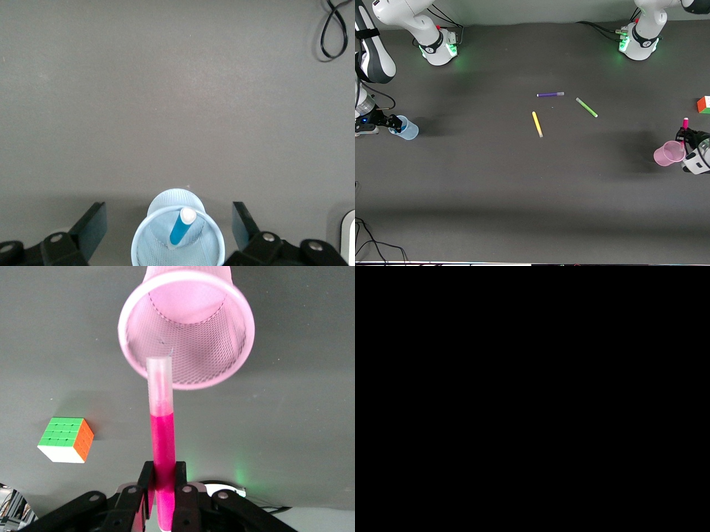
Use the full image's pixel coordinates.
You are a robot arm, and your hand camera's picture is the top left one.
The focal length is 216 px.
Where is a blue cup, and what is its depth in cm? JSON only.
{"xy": [148, 250], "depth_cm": 23.0}
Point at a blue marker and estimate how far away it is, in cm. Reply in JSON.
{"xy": [182, 227], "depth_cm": 19.9}
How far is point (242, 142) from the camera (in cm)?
30.6
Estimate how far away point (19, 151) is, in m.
0.291
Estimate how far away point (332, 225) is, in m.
0.310
